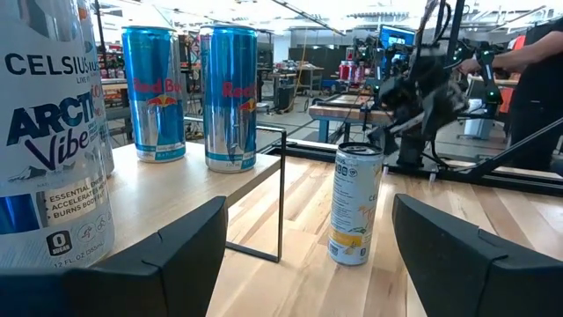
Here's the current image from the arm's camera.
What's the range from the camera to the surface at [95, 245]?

~14.5 cm

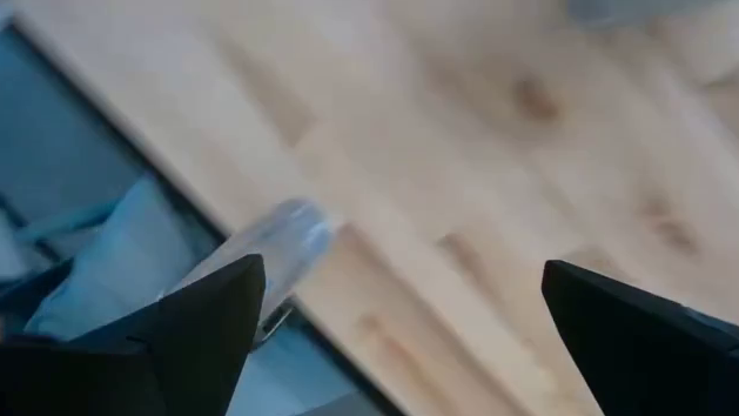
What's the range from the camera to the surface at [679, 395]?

~6.7 cm

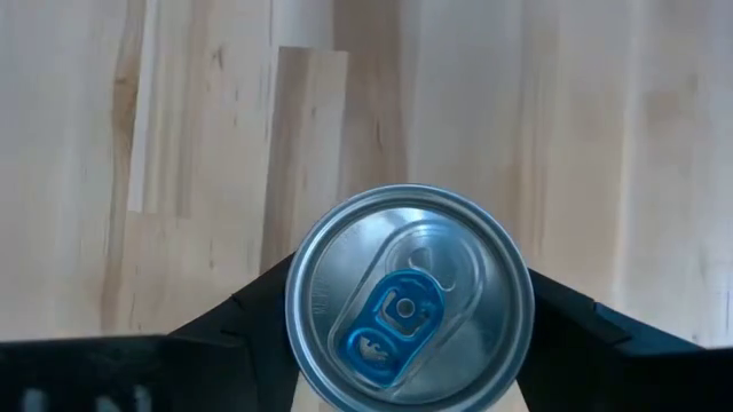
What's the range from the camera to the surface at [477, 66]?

~23.3 cm

